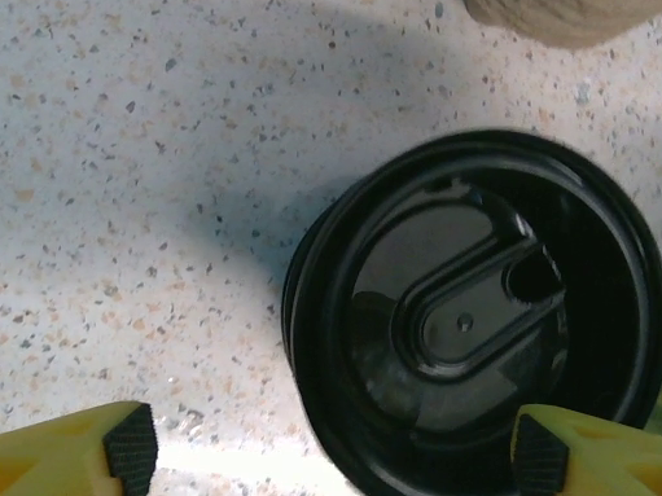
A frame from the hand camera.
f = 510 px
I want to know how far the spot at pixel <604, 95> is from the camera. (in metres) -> 0.193 metres
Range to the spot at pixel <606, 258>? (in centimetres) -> 12.1 centimetres
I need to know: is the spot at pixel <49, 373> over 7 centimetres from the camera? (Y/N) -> Y
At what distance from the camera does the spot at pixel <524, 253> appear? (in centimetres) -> 12.8 centimetres
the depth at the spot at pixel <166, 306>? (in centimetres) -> 16.6 centimetres
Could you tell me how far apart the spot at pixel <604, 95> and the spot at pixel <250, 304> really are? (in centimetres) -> 15.5 centimetres
